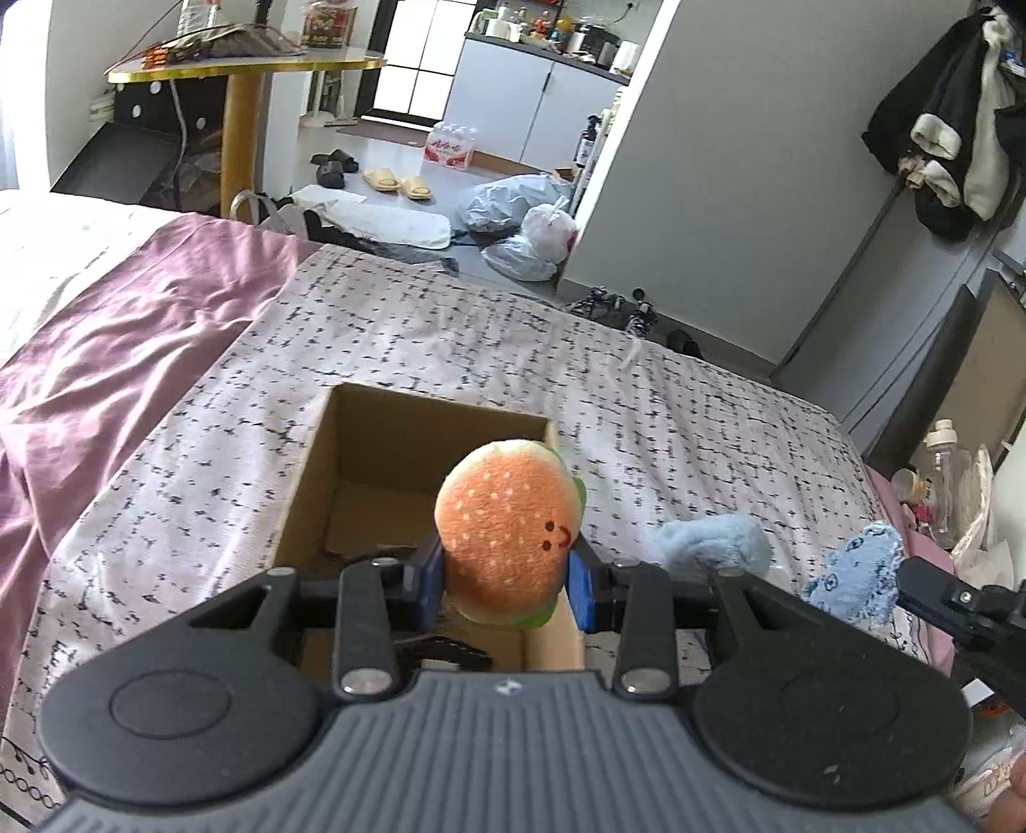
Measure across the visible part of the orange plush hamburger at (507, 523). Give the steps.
Real size ≈ 5.3 cm
Endpoints: (495, 625), (517, 439)
Apparent size = sqrt((517 - 495)^2 + (625 - 439)^2) = 187 px
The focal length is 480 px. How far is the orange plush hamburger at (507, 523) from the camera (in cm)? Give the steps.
Distance = focal length * real size / apparent size = 480 * 5.3 / 187 = 13.6 cm
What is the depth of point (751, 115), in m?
1.021
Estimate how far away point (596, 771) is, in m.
0.043
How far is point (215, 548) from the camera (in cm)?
27.0
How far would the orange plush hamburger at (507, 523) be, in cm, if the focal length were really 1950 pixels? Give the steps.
Distance = focal length * real size / apparent size = 1950 * 5.3 / 187 = 55.3 cm
